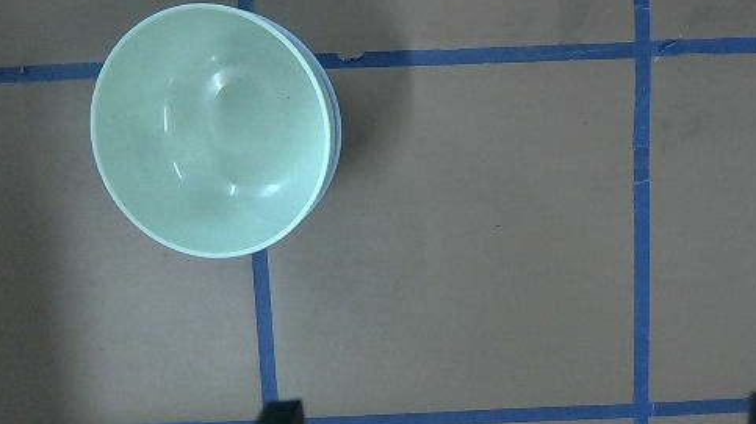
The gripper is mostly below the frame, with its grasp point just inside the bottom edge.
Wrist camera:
gripper has to go left to reach the green bowl at (216, 110)? True or false?
true
What advance is still needed to bring the fingertips level with the green bowl at (216, 110)? Tell me briefly.
That'd be 29.1 centimetres.
